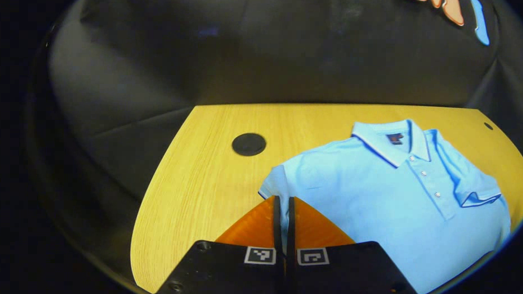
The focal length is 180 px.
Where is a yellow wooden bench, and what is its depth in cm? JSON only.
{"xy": [192, 186], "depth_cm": 20.0}
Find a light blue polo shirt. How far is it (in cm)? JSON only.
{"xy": [394, 191], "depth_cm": 19.6}
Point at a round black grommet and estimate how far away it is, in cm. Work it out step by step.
Position in the image: (249, 144)
Endpoints: (231, 144), (265, 144)
Apparent span = 265 - 231 = 34 px
Actual span: about 5.3 cm
Distance from the camera = focal length * actual span / apparent span = 180 * 5.3 / 34 = 28.1 cm
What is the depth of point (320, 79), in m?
0.328
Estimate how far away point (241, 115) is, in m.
0.328
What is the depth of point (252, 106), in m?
0.351
